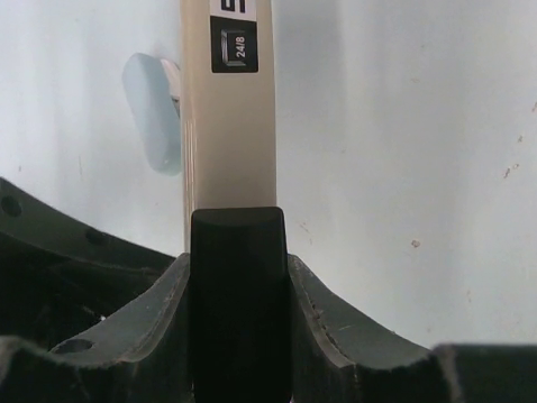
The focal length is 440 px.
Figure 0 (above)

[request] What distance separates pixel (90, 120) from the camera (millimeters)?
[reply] 434 millimetres
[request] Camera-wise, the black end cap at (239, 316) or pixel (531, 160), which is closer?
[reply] the black end cap at (239, 316)
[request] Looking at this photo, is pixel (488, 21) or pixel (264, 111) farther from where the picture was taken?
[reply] pixel (488, 21)
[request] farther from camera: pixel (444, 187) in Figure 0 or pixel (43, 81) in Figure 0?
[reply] pixel (43, 81) in Figure 0
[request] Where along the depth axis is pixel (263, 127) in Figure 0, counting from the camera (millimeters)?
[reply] 130 millimetres
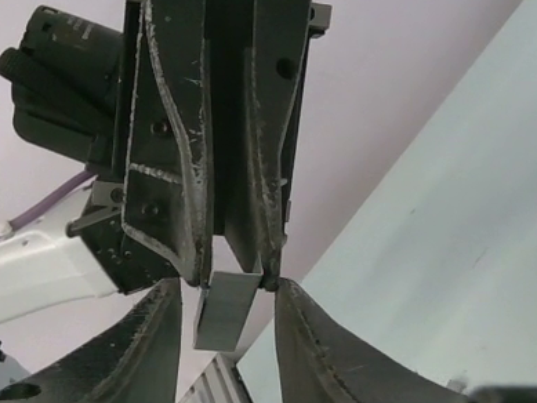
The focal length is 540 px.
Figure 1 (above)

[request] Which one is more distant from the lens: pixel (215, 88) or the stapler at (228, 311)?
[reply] pixel (215, 88)
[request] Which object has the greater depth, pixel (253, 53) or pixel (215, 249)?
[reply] pixel (253, 53)
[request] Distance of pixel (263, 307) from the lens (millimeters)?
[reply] 849 millimetres
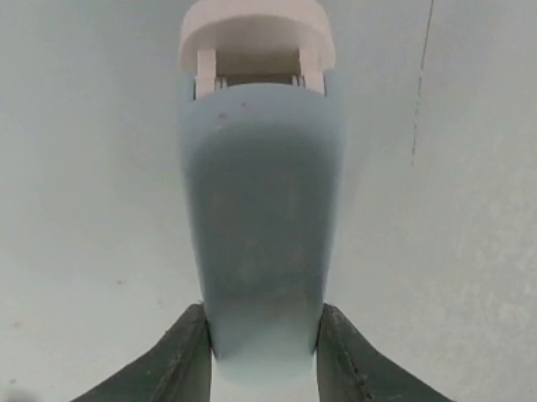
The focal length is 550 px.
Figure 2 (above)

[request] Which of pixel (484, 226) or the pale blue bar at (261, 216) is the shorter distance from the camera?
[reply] the pale blue bar at (261, 216)
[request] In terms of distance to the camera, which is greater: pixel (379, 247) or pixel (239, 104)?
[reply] pixel (379, 247)
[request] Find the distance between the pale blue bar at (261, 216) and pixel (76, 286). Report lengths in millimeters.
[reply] 122 millimetres
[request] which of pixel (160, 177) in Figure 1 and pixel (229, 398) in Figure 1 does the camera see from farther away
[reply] pixel (229, 398) in Figure 1
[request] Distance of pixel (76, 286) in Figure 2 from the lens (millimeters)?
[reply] 211 millimetres
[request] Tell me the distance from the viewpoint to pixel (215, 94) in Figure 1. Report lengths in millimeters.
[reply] 187 millimetres
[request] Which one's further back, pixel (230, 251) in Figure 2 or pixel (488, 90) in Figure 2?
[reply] pixel (488, 90) in Figure 2
